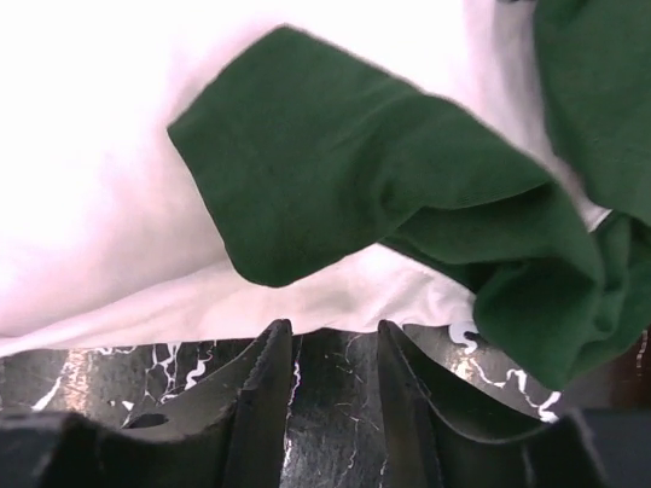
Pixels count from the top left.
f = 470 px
Q: How far apart sideways are the gripper tips and the white cloth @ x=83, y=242, and in what direction?
A: 98 millimeters to the left, more or less.
Q: Still short of the white cloth after the jaws advance 20 millimeters straight ahead? Return a boolean.
A: true
